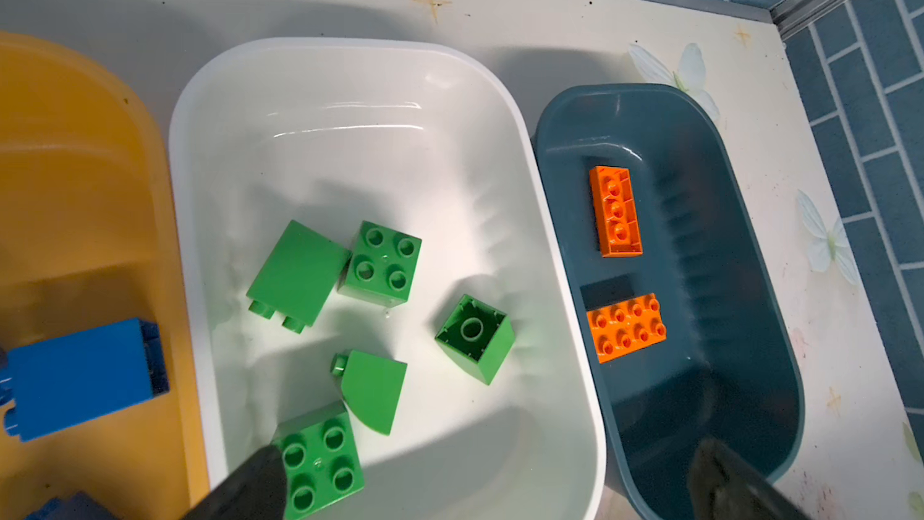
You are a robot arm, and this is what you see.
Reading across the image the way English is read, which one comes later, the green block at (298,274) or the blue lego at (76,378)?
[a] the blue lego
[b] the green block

b

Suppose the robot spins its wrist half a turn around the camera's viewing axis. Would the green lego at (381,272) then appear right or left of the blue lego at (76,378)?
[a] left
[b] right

a

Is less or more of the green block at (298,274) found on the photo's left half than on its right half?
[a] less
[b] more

b

